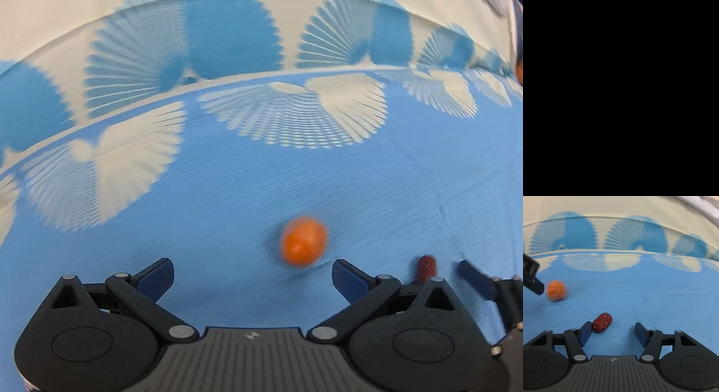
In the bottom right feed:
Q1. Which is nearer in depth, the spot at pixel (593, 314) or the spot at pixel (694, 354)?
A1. spot at pixel (694, 354)

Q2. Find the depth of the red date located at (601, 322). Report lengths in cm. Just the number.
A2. 15

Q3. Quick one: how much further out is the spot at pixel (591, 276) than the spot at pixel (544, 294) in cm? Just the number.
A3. 6

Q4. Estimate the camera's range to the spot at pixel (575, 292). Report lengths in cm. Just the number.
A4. 21

